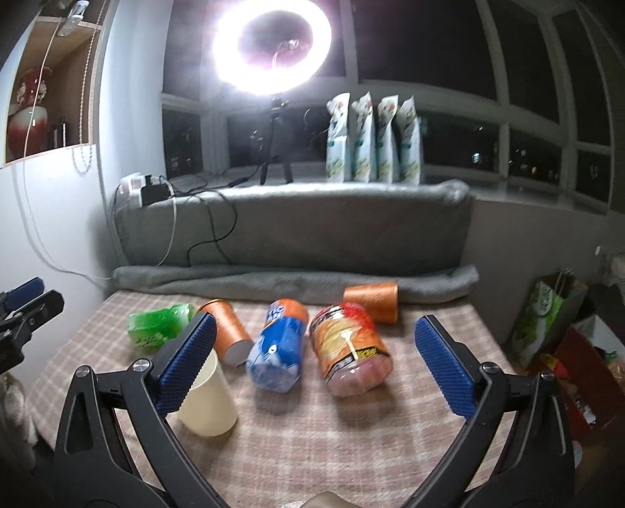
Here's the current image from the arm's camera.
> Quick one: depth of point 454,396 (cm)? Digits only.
6.4
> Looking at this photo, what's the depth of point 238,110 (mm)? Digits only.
1035
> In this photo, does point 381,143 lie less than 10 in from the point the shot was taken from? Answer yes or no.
No
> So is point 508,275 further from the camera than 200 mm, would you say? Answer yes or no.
Yes
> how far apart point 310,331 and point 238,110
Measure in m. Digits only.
1.151
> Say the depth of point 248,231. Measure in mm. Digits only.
452
